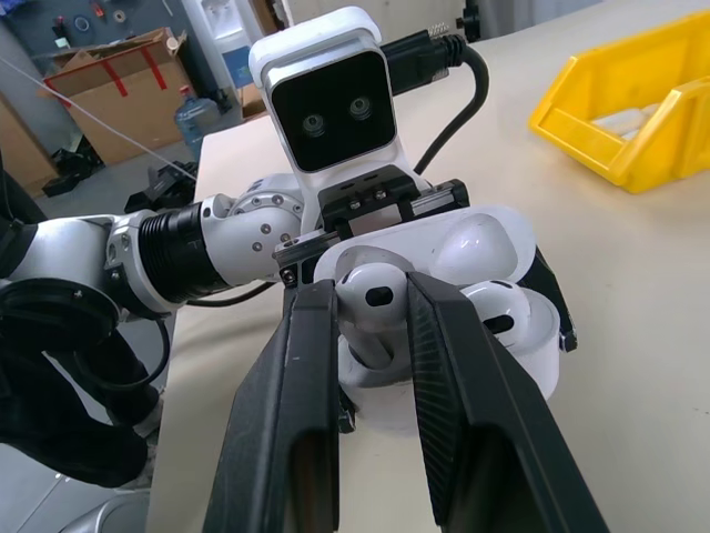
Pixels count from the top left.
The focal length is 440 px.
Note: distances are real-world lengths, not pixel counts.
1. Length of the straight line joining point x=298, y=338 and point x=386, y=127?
112 millimetres.
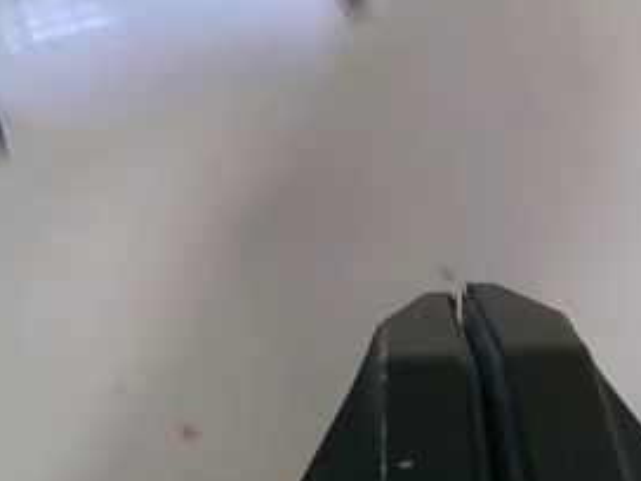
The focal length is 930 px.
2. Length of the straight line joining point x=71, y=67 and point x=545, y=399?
74 millimetres.
